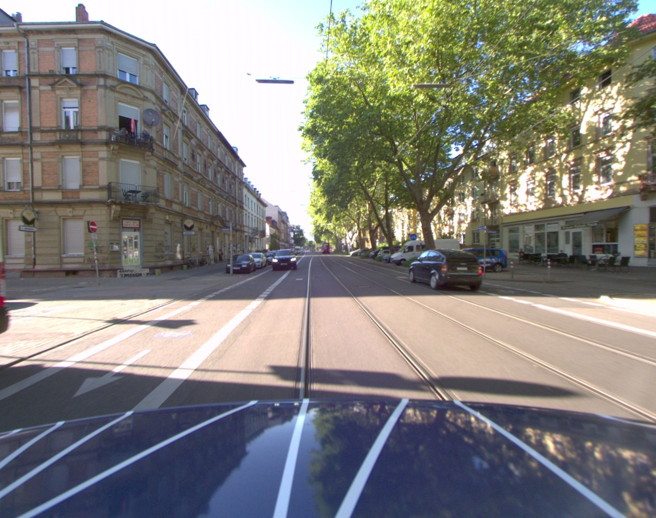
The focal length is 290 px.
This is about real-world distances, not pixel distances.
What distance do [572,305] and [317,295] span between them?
24.4 feet

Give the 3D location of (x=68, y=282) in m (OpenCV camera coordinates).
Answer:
(-14.82, 1.33, 15.52)

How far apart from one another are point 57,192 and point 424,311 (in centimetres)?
2157

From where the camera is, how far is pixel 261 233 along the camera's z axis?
6340 centimetres

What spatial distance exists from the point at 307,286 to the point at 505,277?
11255 millimetres

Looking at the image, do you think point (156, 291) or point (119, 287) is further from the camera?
point (119, 287)

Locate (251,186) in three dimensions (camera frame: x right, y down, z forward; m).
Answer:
(-14.72, -13.67, 54.00)

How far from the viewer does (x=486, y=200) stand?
3607 centimetres

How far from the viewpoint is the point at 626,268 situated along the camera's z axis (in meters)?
20.2

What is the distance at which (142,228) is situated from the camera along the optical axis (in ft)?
60.3

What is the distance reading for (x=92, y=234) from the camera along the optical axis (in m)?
13.6

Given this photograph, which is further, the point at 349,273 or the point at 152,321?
the point at 349,273

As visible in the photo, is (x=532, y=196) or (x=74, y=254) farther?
(x=532, y=196)

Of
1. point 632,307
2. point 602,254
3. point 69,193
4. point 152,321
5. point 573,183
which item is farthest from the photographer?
point 573,183

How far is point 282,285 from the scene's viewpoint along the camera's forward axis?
1422 cm

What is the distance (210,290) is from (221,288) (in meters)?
0.57

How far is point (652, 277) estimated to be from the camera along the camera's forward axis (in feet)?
53.5

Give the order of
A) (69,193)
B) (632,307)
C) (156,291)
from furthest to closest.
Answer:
1. (69,193)
2. (156,291)
3. (632,307)

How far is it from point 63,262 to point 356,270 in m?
19.2

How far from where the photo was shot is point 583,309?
8.53 meters

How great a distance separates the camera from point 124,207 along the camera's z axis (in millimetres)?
17457

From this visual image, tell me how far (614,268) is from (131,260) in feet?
103

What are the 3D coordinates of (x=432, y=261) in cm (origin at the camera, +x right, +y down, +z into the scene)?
(385, 10, 1142)
